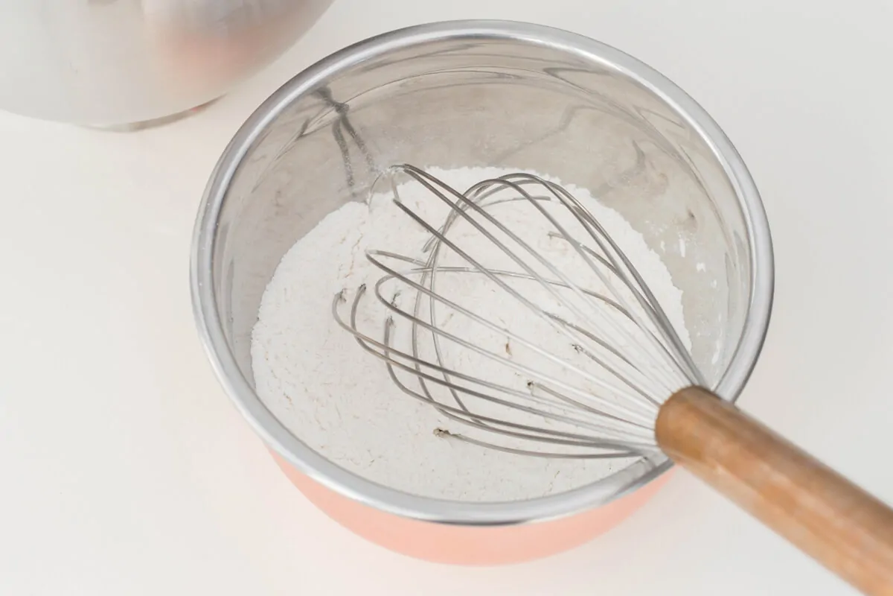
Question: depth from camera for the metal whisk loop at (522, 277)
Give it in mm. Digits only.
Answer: 515

